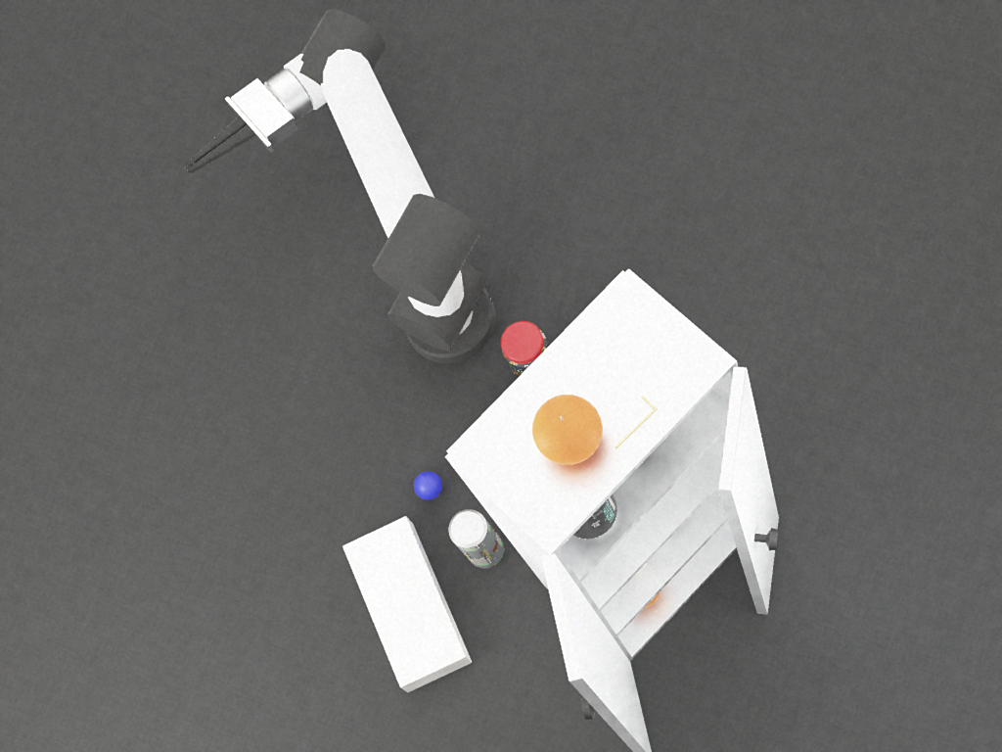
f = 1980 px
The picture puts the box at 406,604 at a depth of 273 centimetres.
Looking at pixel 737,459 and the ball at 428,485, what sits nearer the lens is pixel 737,459.
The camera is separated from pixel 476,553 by 269 centimetres.
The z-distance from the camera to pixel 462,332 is 286 centimetres.
